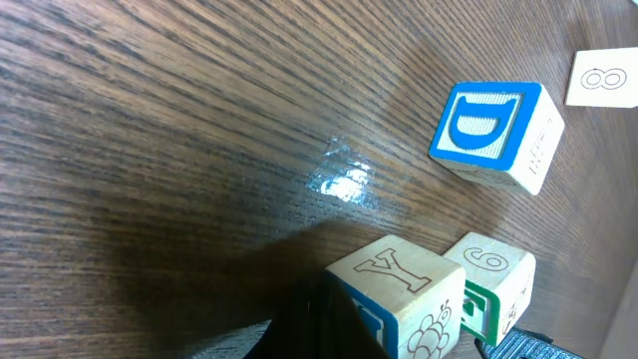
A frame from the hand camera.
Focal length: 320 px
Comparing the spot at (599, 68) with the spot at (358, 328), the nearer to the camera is the spot at (358, 328).
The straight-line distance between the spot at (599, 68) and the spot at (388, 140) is 16 centimeters.
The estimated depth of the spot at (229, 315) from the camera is 8 centimeters.
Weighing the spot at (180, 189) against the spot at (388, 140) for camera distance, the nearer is the spot at (180, 189).
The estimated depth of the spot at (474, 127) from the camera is 11 centimeters.
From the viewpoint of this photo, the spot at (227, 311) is 8 centimeters away.
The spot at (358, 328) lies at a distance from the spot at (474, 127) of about 8 centimeters.
